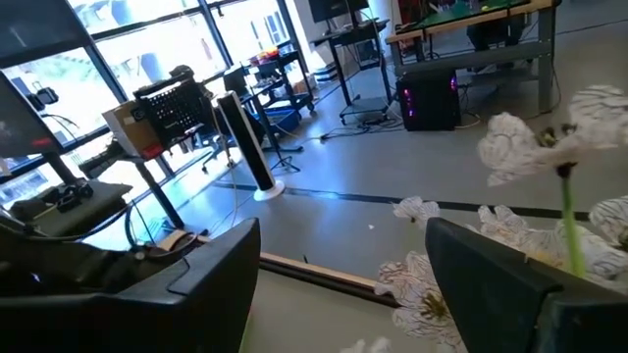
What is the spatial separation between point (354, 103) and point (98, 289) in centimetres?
385.1

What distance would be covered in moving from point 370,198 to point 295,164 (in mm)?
1173

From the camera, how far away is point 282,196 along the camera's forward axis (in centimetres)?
288.7

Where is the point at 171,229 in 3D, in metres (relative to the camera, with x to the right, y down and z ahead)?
(-1.340, 0.484, 2.857)

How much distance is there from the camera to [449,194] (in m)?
2.18

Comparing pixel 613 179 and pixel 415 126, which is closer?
pixel 613 179

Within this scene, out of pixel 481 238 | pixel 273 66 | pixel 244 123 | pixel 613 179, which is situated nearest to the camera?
pixel 481 238

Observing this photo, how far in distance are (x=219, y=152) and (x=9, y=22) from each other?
2299 millimetres

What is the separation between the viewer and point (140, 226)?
3.05 metres

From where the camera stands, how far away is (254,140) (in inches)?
108.27

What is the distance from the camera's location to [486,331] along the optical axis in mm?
75

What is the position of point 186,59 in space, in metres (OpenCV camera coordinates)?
(-1.764, -1.554, 4.199)

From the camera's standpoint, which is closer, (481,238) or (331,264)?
(481,238)

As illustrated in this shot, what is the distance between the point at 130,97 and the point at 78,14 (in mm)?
953

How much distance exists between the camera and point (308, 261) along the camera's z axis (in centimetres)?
204.5

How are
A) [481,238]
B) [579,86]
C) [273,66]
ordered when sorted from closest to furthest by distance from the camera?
[481,238] → [579,86] → [273,66]

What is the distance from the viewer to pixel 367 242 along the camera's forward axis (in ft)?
6.67

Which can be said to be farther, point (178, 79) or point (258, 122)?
point (258, 122)

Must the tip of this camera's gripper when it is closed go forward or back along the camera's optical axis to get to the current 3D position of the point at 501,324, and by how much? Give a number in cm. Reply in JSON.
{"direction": "back", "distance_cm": 4.0}

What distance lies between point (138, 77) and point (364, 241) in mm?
3426

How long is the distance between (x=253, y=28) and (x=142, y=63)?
1.70 m

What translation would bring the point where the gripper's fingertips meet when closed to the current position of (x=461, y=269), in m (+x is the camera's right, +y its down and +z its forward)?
(0.027, 0.006, -0.025)

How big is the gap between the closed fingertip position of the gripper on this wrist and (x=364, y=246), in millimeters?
1963

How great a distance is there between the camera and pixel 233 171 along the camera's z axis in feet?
12.13

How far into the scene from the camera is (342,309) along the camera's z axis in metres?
0.55

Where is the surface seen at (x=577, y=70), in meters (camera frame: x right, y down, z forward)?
(2.653, -1.094, 3.243)

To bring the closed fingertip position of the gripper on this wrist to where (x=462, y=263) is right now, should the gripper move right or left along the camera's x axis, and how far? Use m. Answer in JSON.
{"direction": "right", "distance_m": 0.027}
